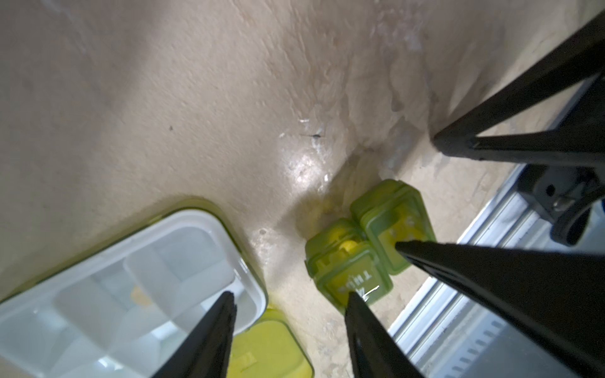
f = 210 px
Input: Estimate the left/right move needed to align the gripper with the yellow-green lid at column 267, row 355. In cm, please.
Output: 1.5 centimeters to the left
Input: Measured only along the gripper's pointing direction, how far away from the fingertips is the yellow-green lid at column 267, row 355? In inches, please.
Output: 0.3 inches
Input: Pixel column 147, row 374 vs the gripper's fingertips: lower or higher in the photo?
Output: lower
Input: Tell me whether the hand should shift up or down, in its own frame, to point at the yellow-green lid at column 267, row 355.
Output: down
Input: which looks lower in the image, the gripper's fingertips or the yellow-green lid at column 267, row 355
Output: the yellow-green lid at column 267, row 355
